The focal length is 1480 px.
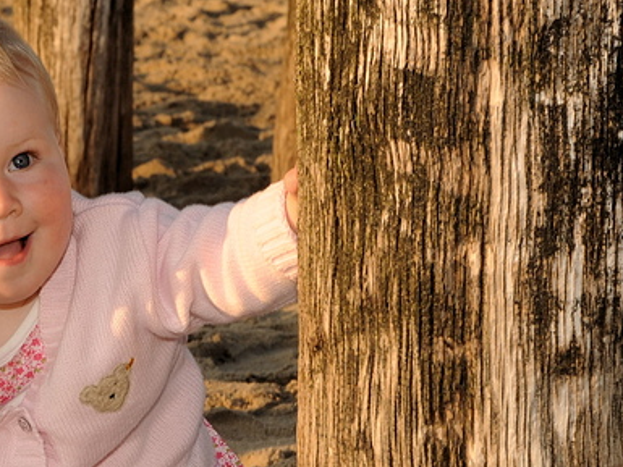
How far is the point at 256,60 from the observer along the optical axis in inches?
343

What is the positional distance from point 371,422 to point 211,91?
627 centimetres

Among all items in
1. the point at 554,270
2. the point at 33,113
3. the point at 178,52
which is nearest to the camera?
the point at 554,270

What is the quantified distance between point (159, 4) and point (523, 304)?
9091 millimetres

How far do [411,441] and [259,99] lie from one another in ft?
19.9

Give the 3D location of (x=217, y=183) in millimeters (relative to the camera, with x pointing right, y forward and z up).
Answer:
(-383, 6052, 204)

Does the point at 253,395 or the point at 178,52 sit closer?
the point at 253,395

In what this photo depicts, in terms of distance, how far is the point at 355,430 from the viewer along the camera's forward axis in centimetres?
175

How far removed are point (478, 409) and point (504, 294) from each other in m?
0.14

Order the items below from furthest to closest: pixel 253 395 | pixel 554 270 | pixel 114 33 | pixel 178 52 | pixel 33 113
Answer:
1. pixel 178 52
2. pixel 114 33
3. pixel 253 395
4. pixel 33 113
5. pixel 554 270

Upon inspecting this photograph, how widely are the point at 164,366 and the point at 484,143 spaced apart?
41.1 inches

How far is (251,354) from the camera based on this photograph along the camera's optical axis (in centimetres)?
425

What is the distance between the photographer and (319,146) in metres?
1.74

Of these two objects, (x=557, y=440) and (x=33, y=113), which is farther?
(x=33, y=113)

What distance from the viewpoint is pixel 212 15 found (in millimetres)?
10114

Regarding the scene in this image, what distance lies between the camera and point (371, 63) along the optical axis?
167cm

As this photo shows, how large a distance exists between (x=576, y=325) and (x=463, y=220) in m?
0.17

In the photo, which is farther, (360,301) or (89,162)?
(89,162)

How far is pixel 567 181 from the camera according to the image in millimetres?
1618

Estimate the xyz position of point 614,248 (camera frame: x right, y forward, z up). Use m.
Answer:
(0.32, 1.64, -0.02)

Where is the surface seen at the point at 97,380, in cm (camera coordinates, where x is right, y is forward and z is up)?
(-35, 241, -24)

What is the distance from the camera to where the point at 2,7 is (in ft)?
32.7

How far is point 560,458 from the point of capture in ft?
5.50
